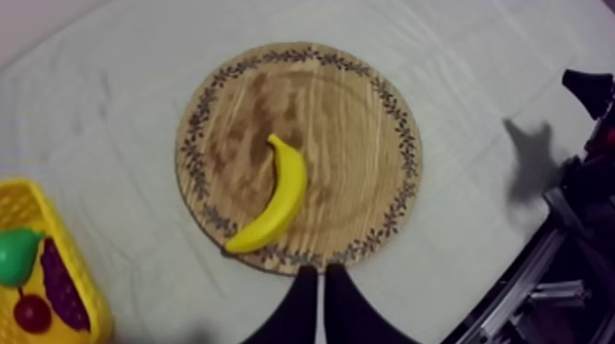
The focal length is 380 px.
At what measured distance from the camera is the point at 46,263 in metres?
0.36

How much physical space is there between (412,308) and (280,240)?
0.19 m

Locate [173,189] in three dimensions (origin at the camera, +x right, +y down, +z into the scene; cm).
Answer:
(-16.8, 2.2, 45.2)

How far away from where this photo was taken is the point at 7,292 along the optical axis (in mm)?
357

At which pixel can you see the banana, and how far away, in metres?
(277, 192), 0.440 metres

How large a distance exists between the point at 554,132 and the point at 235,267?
1.813 feet

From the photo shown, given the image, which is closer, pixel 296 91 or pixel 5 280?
pixel 5 280

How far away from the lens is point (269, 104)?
494 millimetres

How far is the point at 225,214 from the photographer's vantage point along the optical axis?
43.8 cm

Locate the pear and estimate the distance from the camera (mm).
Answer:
[10,257], 335 mm

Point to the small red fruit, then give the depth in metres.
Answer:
[32,314], 0.342 metres

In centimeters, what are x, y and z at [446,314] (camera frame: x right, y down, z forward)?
(17.8, 18.3, 43.5)

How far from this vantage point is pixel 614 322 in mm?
429

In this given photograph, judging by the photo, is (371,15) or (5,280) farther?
(371,15)

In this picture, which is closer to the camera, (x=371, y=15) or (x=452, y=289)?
(x=452, y=289)

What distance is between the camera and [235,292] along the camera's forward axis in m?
0.42

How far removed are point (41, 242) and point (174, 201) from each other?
190mm

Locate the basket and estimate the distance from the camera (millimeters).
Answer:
(17, 197), 344 millimeters

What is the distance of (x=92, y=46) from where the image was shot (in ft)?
1.66

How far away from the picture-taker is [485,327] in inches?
16.39

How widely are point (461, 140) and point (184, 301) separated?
1.424 ft
